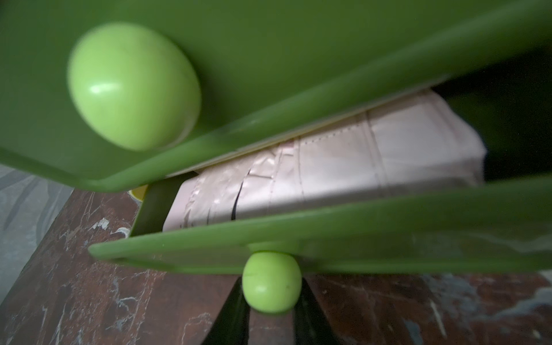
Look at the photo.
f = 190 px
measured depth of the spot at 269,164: 8.0 centimetres.
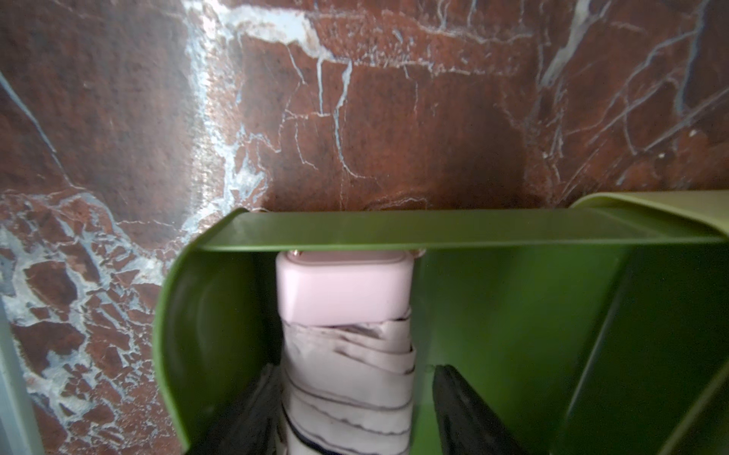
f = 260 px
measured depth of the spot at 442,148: 11.6 centimetres.
